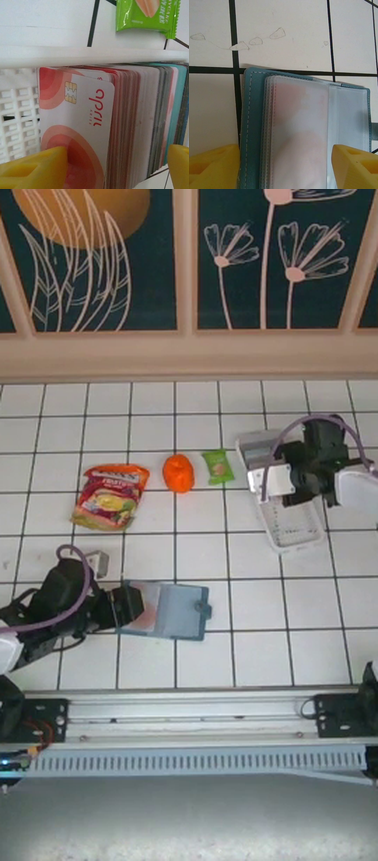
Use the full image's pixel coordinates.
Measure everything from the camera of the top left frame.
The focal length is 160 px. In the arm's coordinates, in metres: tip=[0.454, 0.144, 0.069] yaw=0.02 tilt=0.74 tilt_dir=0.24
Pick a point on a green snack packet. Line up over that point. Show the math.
Green snack packet: pixel (147, 14)
Spot straight below the gripper: (116, 153)
Offset right in the picture: about 0.069 m
Offset up in the picture: about 0.088 m
Picture right, in the arm's axes = (cos(yaw), sin(yaw)) = (cos(0.02), sin(0.02)) = (1.000, 0.020)
Picture up, in the arm's axes = (-sin(yaw), cos(yaw)) = (-0.020, 1.000)
Move = offset right * picture right + offset up * picture up = 0.069 * (1.000, 0.020) + 0.088 * (-0.020, 1.000) = (0.067, 0.089) m
Target = tip + move = (0.454, 0.144) + (0.067, 0.089) = (0.521, 0.233) m
Length of the move = sqrt(0.067^2 + 0.089^2) = 0.111 m
Lined up before the move (within 0.02 m)? 0.111 >= 0.02, so no
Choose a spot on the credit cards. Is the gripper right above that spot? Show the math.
Credit cards: pixel (117, 118)
Spot straight below the gripper: (116, 153)
Offset right in the picture: about -0.003 m
Offset up in the picture: about 0.026 m
Picture right, in the arm's axes = (cos(yaw), sin(yaw)) = (cos(0.02), sin(0.02)) = (1.000, 0.020)
Picture up, in the arm's axes = (-sin(yaw), cos(yaw)) = (-0.020, 1.000)
Move = offset right * picture right + offset up * picture up = -0.003 * (1.000, 0.020) + 0.026 * (-0.020, 1.000) = (-0.004, 0.026) m
Target = tip + move = (0.454, 0.144) + (-0.004, 0.026) = (0.450, 0.170) m
Length of the move = sqrt((-0.004)^2 + 0.026^2) = 0.026 m
Lined up (within 0.02 m)? 0.026 >= 0.02, so no
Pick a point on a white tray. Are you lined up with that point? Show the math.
White tray: pixel (10, 109)
Spot straight below the gripper: (116, 153)
Offset right in the picture: about -0.042 m
Offset up in the picture: about 0.027 m
Picture right, in the arm's axes = (cos(yaw), sin(yaw)) = (cos(0.02), sin(0.02)) = (1.000, 0.020)
Picture up, in the arm's axes = (-sin(yaw), cos(yaw)) = (-0.020, 1.000)
Move = offset right * picture right + offset up * picture up = -0.042 * (1.000, 0.020) + 0.027 * (-0.020, 1.000) = (-0.043, 0.026) m
Target = tip + move = (0.454, 0.144) + (-0.043, 0.026) = (0.411, 0.170) m
Length of the move = sqrt((-0.043)^2 + 0.026^2) = 0.050 m
Lined up (within 0.02 m)? 0.050 >= 0.02, so no
